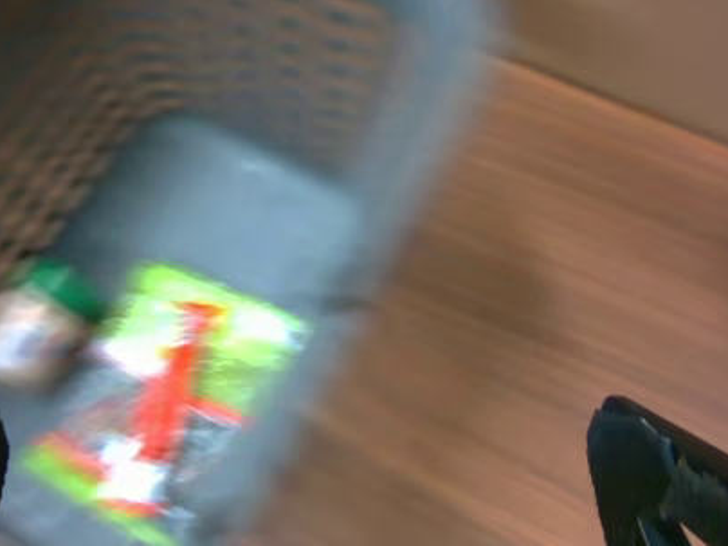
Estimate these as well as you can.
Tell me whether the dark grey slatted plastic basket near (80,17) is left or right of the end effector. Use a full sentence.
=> To bring the tool in line with the dark grey slatted plastic basket, nudge it left.
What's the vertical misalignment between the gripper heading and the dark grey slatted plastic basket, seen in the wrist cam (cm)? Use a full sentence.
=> Seen from the wrist camera, the dark grey slatted plastic basket sits off the gripper axis vertically, at 2.5cm up.
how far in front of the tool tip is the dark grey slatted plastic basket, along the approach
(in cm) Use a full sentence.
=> In the pointing direction, the distance still to close between the jaws and the dark grey slatted plastic basket is 33.7cm.
